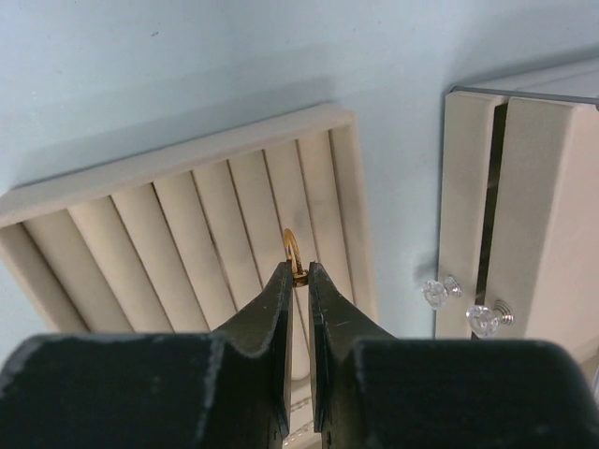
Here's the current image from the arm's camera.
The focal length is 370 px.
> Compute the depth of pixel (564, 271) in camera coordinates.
0.226 meters
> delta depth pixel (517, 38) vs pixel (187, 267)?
0.038 meters
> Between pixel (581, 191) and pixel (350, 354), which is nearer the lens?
pixel (350, 354)
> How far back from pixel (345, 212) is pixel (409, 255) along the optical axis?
0.051 meters
